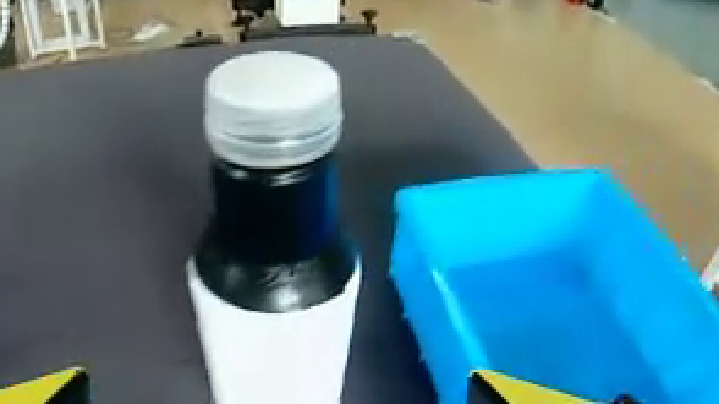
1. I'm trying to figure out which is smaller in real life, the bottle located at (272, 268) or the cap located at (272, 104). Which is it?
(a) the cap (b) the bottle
a
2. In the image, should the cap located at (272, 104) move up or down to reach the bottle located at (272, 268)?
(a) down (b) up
a
